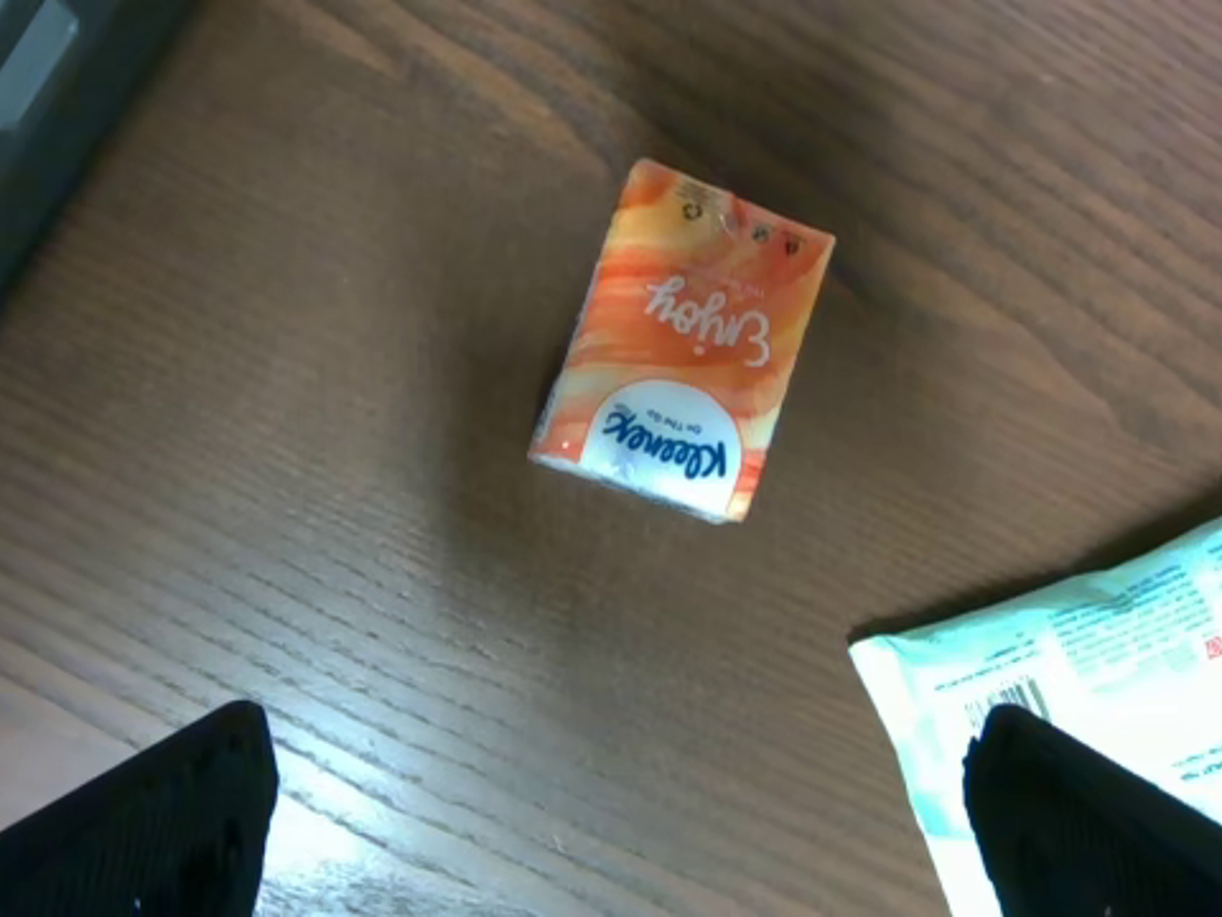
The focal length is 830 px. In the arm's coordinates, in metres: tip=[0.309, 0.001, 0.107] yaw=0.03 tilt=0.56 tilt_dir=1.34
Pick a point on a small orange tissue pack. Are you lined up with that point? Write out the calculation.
Small orange tissue pack: at (683, 342)
Spot straight below the gripper: (536, 629)
Error right in the picture ≈ 0.030 m
Error up in the picture ≈ 0.069 m
Picture right, in the arm's axes = (cos(yaw), sin(yaw)) = (cos(0.03), sin(0.03)) = (1.000, 0.030)
Picture up, in the arm's axes = (-sin(yaw), cos(yaw)) = (-0.030, 1.000)
Move = error right * picture right + error up * picture up = 0.030 * (1.000, 0.030) + 0.069 * (-0.030, 1.000) = (0.028, 0.070) m
Goal = tip + move = (0.309, 0.001) + (0.028, 0.070) = (0.337, 0.071) m
Length of the move = sqrt(0.028^2 + 0.070^2) = 0.075 m
Lined up (within 0.02 m)? 0.075 >= 0.02, so no
